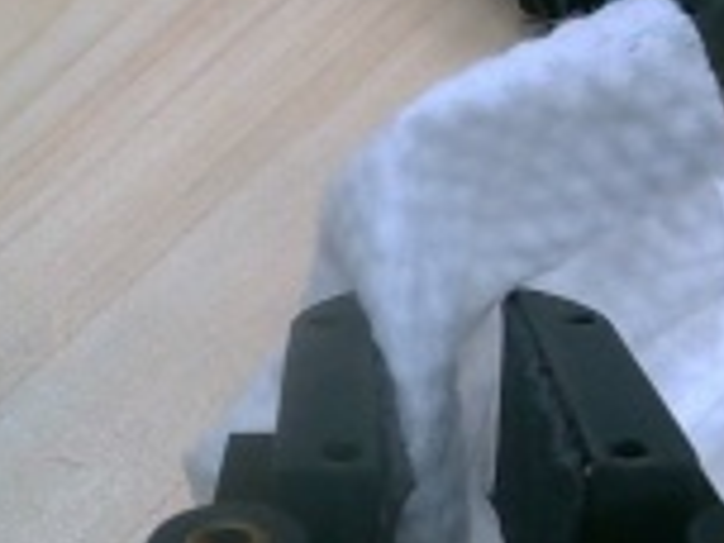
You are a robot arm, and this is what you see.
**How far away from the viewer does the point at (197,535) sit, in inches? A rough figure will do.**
3 inches

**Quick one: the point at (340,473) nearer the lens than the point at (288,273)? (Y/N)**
Y

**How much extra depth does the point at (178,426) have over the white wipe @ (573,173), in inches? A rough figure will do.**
1 inch

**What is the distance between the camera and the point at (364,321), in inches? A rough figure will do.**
4 inches

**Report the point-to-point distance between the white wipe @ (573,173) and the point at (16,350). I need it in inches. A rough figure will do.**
3 inches

